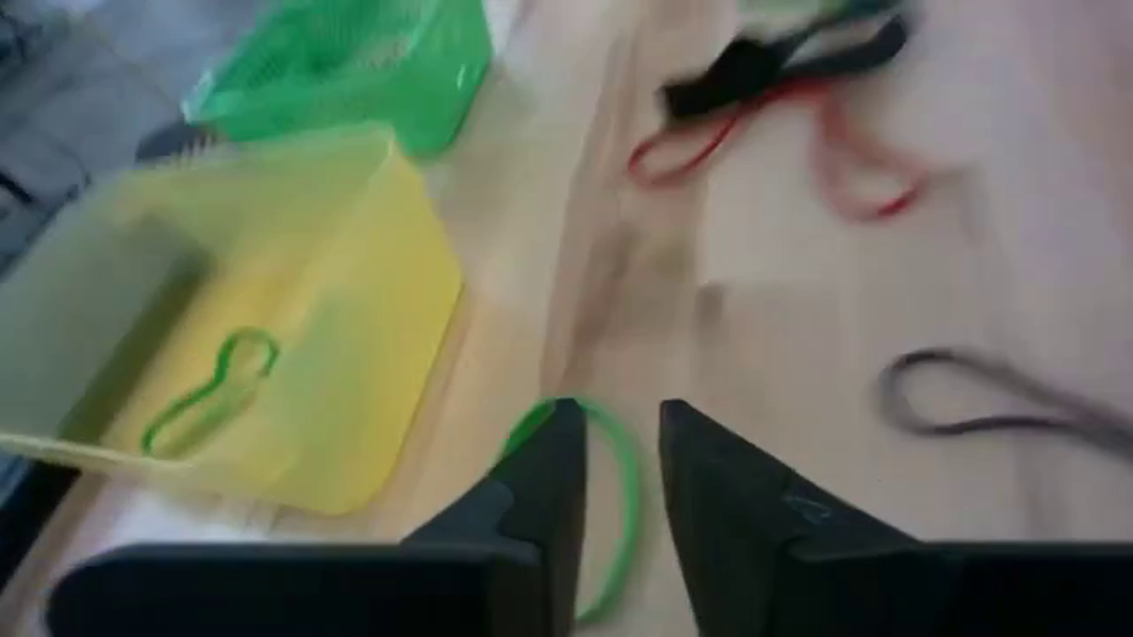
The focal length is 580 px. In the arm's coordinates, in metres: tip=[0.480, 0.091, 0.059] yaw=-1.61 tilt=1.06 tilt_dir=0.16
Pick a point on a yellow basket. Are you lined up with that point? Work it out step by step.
Yellow basket: pixel (209, 391)
Going straight down, the gripper lands at: (688, 532)
Offset right in the image: about -0.199 m
Offset up in the image: about 0.078 m
Image right, in the arm's axes = (cos(yaw), sin(yaw)) = (cos(-1.61), sin(-1.61)) = (-0.039, -0.999)
Image up, in the arm's axes = (-sin(yaw), cos(yaw)) = (0.999, -0.039)
Move = offset right * image right + offset up * image up = -0.199 * (-0.039, -0.999) + 0.078 * (0.999, -0.039) = (0.086, 0.196) m
Target = tip + move = (0.480, 0.091) + (0.086, 0.196) = (0.566, 0.287) m
Length of the move = sqrt(0.086^2 + 0.196^2) = 0.214 m
Lined up (within 0.02 m)? 0.214 >= 0.02, so no
